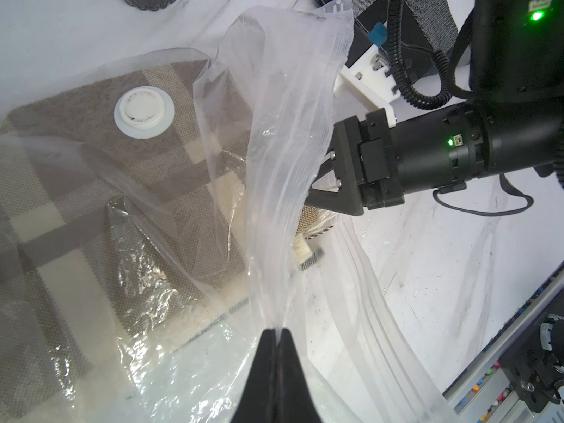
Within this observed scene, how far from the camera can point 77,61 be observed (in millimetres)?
312

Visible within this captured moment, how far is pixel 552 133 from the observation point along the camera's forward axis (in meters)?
0.152

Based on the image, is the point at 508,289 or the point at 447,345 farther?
the point at 508,289

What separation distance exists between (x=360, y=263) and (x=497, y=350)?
23.8 centimetres

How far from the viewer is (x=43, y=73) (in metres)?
0.299

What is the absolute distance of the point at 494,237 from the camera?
38.8cm

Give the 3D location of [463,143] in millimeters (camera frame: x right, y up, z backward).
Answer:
(128, 45, -167)

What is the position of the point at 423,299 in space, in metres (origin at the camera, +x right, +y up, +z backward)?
(0.200, -0.117, -0.338)

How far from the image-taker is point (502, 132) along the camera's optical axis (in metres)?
0.158

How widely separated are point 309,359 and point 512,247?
0.377 meters

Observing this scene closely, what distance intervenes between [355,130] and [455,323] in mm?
324

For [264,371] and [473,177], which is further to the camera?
[473,177]

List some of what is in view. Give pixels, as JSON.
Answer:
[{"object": "folded tan-and-cream plaid scarf", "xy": [74, 205]}]

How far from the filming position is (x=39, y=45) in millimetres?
307

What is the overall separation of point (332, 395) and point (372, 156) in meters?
0.266

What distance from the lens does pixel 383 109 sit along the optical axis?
0.176m

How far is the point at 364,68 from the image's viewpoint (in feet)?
0.674

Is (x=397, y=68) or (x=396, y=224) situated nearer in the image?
(x=397, y=68)
